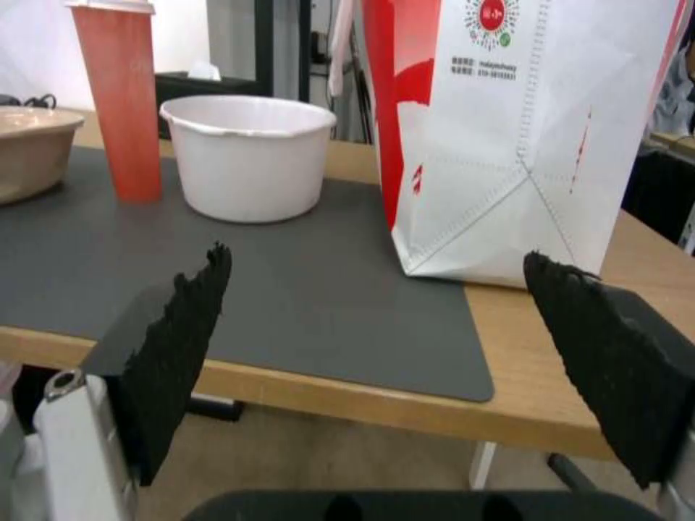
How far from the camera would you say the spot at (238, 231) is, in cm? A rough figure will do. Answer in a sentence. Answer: The camera is 43 centimeters from the spot at (238, 231).
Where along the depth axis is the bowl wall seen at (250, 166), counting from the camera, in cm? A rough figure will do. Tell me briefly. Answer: Around 40 centimeters.
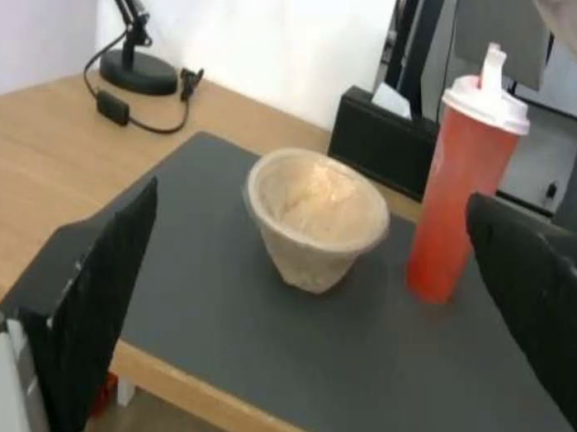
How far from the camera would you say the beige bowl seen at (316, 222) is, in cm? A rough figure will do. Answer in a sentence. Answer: The camera is 48 centimeters from the beige bowl seen at (316, 222).
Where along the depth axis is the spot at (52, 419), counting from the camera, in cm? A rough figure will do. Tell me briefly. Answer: Around 8 centimeters.
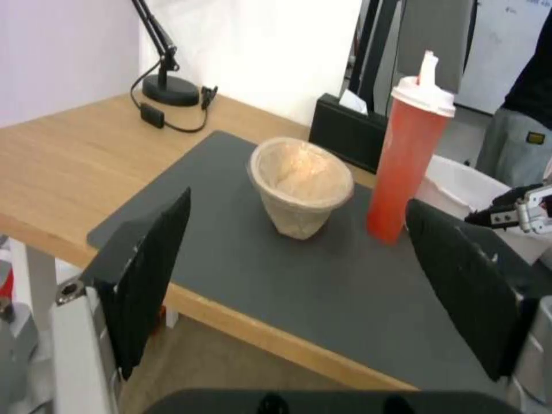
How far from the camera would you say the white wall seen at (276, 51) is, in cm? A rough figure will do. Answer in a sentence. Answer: The camera is 85 centimeters from the white wall seen at (276, 51).
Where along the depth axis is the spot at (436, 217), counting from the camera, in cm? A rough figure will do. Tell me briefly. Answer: Around 11 centimeters.
